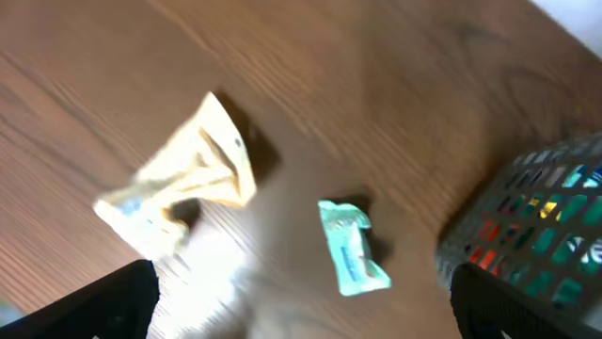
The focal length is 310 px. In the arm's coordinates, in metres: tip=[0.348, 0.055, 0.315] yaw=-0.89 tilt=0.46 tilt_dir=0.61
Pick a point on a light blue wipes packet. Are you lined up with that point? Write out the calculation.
Light blue wipes packet: pixel (362, 278)
Spot straight below the gripper: (292, 195)
Gap right in the picture ≈ 0.088 m
Gap up in the picture ≈ -0.098 m
Picture right, in the arm's axes = (cos(yaw), sin(yaw)) = (cos(-0.89), sin(-0.89)) = (0.629, -0.777)
Picture up, in the arm's axes = (-sin(yaw), cos(yaw)) = (0.777, 0.629)
Move = gap right * picture right + gap up * picture up = 0.088 * (0.629, -0.777) + (-0.098) * (0.777, 0.629) = (-0.021, -0.130) m
Target = tip + move = (0.348, 0.055) + (-0.021, -0.130) = (0.327, -0.075) m
Distance to move = sqrt((-0.021)^2 + (-0.130)^2) = 0.132 m
Lined up (within 0.02 m)? 0.132 >= 0.02, so no
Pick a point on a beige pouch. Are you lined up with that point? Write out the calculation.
Beige pouch: pixel (199, 166)
Spot straight below the gripper: (292, 195)
Gap right in the picture ≈ -0.118 m
Gap up in the picture ≈ 0.039 m
Picture right, in the arm's axes = (cos(yaw), sin(yaw)) = (cos(-0.89), sin(-0.89)) = (0.629, -0.777)
Picture up, in the arm's axes = (-sin(yaw), cos(yaw)) = (0.777, 0.629)
Move = gap right * picture right + gap up * picture up = -0.118 * (0.629, -0.777) + 0.039 * (0.777, 0.629) = (-0.044, 0.116) m
Target = tip + move = (0.348, 0.055) + (-0.044, 0.116) = (0.304, 0.171) m
Distance to move = sqrt((-0.044)^2 + 0.116^2) = 0.124 m
Lined up (within 0.02 m)? 0.124 >= 0.02, so no
